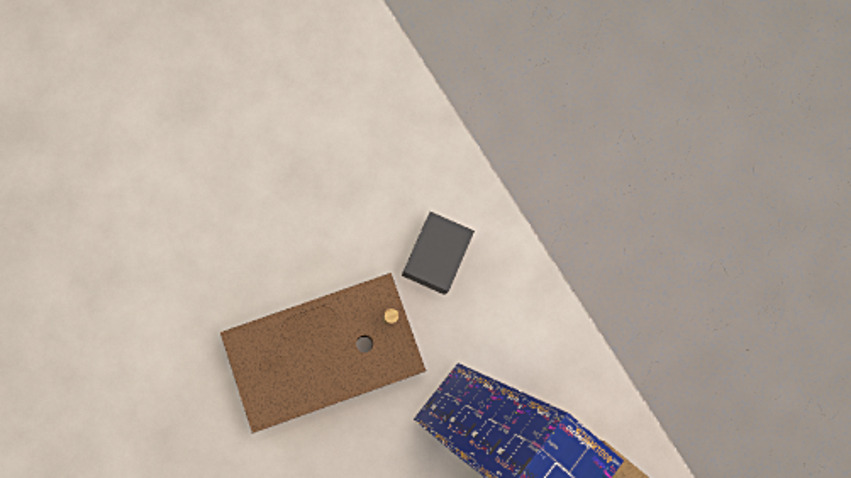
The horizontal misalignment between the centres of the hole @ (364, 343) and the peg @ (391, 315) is 1.1 inches.
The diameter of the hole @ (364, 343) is 0.6 inches.
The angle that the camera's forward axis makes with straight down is 10 deg.
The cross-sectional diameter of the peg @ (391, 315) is 0.4 inches.
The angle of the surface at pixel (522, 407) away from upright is 13 deg.
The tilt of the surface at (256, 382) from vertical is 89 deg.
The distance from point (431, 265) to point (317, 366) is 5.0 inches.
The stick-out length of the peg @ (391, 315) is 1.6 inches.
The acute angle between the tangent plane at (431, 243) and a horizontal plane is 0 deg.
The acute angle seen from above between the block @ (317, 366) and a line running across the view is 20 deg.
